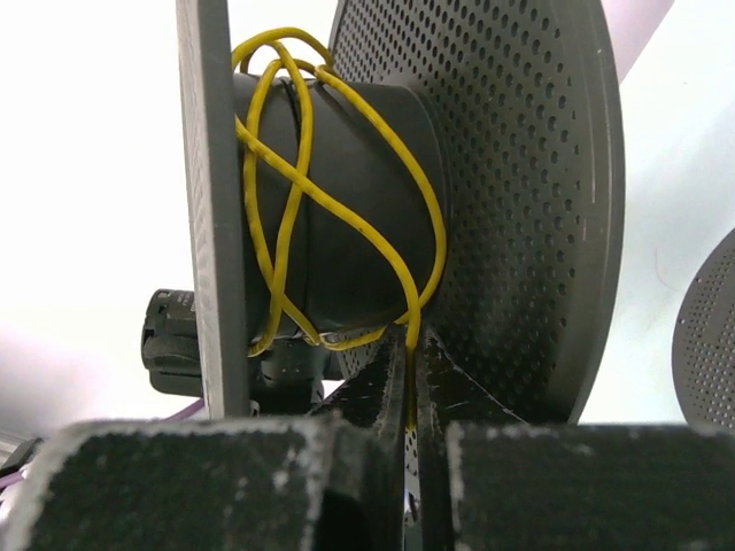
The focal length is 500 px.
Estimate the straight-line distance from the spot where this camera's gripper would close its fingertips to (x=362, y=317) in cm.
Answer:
1.9

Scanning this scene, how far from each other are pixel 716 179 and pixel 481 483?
0.489 metres

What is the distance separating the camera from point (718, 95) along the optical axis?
44.8 cm

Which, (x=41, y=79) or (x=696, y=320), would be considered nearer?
(x=696, y=320)

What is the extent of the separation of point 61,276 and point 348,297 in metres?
0.627

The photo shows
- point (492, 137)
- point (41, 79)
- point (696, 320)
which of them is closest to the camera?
point (492, 137)

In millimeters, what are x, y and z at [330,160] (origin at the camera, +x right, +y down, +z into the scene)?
(-10, -33, 143)

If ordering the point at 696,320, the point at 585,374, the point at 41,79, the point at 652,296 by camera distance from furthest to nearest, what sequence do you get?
the point at 41,79
the point at 652,296
the point at 696,320
the point at 585,374

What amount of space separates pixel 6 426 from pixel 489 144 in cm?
81.4

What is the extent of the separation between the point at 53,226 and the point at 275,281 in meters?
0.616

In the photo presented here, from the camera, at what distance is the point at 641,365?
38.9 centimetres

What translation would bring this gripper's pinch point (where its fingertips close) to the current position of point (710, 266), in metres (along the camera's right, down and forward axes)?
(0.207, -0.023, 0.148)

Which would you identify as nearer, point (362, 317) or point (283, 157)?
point (283, 157)

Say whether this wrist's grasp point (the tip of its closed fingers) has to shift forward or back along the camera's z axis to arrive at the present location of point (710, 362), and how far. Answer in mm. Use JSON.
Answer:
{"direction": "forward", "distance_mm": 121}

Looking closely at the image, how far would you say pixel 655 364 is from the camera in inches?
14.83

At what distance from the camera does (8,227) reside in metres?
0.628

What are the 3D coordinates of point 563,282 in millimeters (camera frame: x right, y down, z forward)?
(43, 2, 106)

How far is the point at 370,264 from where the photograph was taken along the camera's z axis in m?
0.153

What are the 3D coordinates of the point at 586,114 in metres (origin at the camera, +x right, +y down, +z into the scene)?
(0.044, -0.033, 0.096)

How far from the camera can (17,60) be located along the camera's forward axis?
0.575 metres

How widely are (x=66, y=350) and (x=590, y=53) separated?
0.752 meters

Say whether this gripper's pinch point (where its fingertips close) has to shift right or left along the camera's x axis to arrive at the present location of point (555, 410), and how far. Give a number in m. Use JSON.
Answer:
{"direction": "right", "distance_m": 0.030}

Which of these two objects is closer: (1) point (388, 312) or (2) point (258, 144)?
(2) point (258, 144)

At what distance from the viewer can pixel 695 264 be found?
0.385 meters

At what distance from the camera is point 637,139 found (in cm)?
52.7

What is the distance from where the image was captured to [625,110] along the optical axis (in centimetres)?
57.4

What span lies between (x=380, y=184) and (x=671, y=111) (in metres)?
0.498
